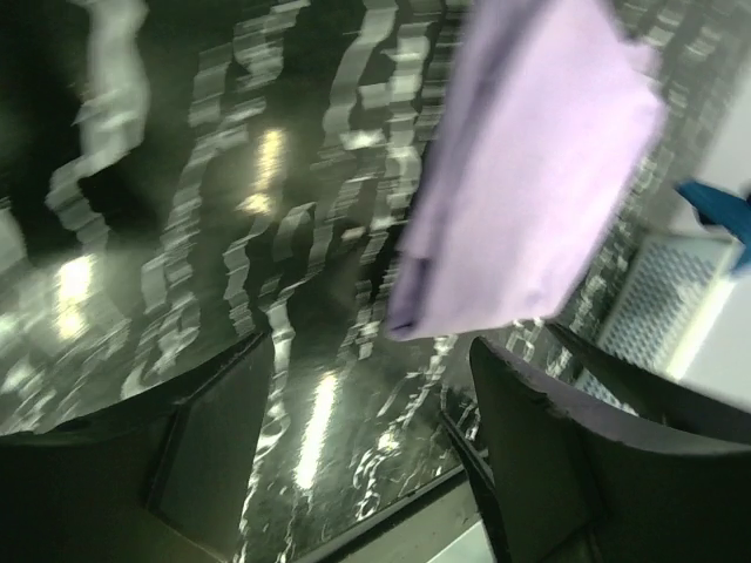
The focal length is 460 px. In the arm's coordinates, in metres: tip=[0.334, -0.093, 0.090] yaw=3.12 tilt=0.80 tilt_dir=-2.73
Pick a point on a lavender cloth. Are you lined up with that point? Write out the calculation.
Lavender cloth: pixel (554, 116)
Spot straight below the gripper: (244, 254)
Error right in the picture ≈ 0.200 m
Error up in the picture ≈ 0.036 m
Picture right, in the arm's axes = (cos(yaw), sin(yaw)) = (cos(3.12), sin(3.12)) = (-1.000, 0.022)
Picture up, in the arm's axes = (-sin(yaw), cos(yaw)) = (-0.022, -1.000)
Move = error right * picture right + error up * picture up = 0.200 * (-1.000, 0.022) + 0.036 * (-0.022, -1.000) = (-0.201, -0.032) m
Target = tip + move = (0.334, -0.093) + (-0.201, -0.032) = (0.133, -0.125) m
Distance to move = sqrt((-0.201)^2 + (-0.032)^2) = 0.204 m
Lined up (within 0.02 m)? 0.204 >= 0.02, so no
